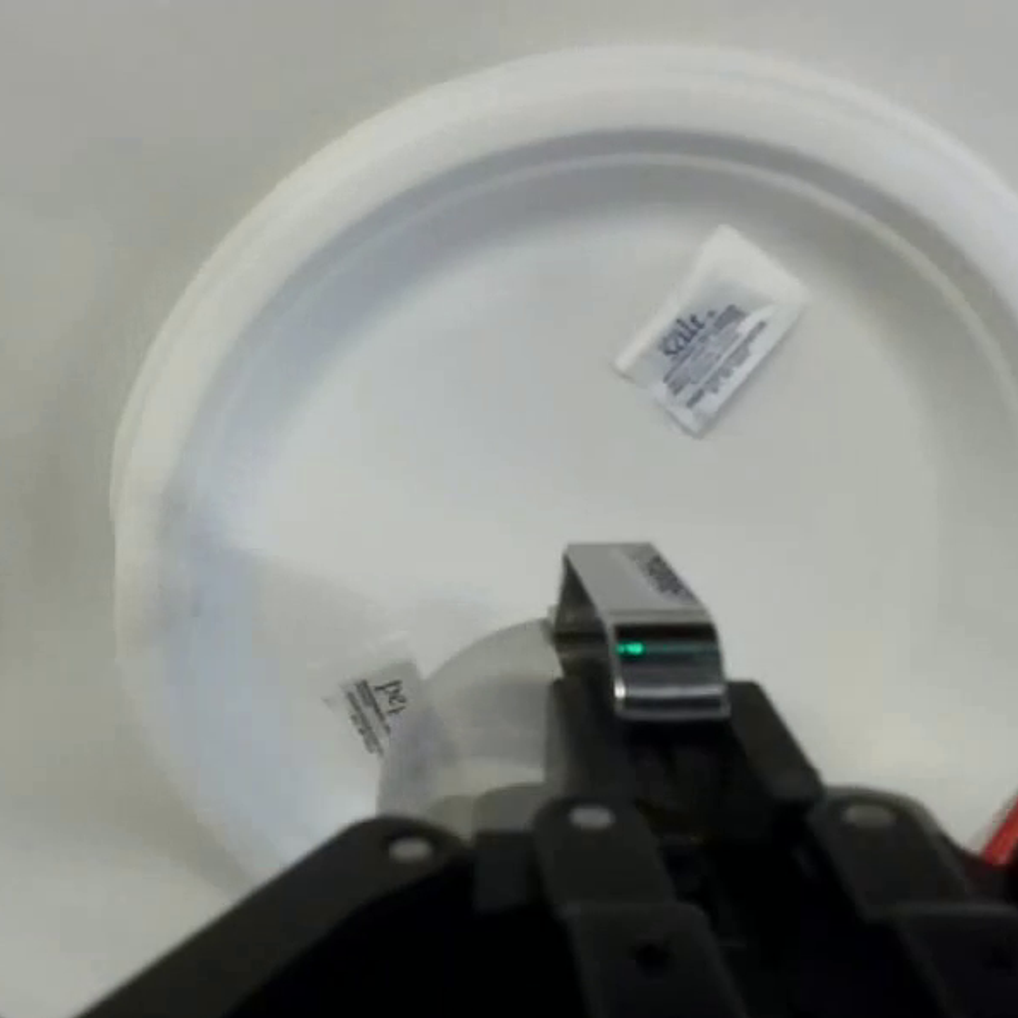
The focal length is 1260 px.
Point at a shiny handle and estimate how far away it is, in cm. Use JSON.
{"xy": [648, 617], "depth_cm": 16.1}
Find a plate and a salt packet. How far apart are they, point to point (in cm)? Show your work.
Plate: at (184, 395), depth ≈ 25.9 cm
Salt packet: at (712, 328), depth ≈ 26.9 cm
Difference in the image plane ≈ 11.2 cm
Depth difference = 26.9 − 25.9 = 1.0 cm
Total distance = √(difference in the image plane² + depth difference²) = √(11.2² + 1.0²) = 11.2 cm
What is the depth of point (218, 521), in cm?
28.0
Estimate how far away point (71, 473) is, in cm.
28.7
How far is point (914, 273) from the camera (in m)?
0.261
